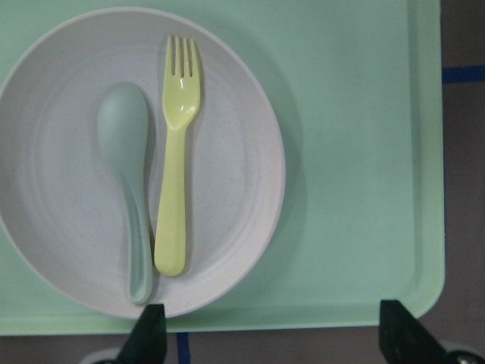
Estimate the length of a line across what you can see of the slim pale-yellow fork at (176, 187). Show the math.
Physical span ≈ 15.9 cm
Edge pixels: (172, 275), (184, 37)
Span in the image = √((184 - 172)² + (275 - 37)²) = 238 px
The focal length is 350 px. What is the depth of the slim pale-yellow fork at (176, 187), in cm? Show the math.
Depth = focal length × physical span / span in the image = 350 × 15.9 / 238 = 23.4 cm
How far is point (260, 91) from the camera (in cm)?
20.5
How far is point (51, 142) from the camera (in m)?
0.246
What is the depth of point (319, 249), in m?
0.246
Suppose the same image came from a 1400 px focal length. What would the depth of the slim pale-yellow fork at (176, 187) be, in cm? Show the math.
Depth = focal length × physical span / span in the image = 1400 × 15.9 / 238 = 93.5 cm
